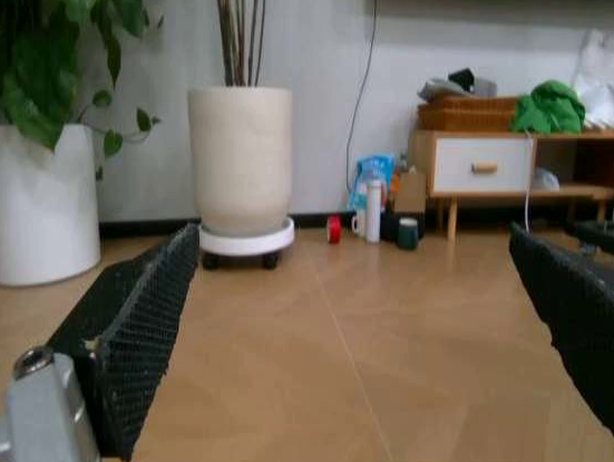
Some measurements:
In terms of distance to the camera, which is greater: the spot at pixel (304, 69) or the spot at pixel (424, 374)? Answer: spot at pixel (304, 69)
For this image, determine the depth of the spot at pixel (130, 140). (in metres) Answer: 1.7
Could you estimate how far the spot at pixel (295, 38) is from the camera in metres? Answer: 1.7
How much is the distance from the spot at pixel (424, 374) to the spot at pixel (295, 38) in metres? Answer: 1.3
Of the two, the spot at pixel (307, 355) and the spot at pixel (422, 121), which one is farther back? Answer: spot at pixel (422, 121)
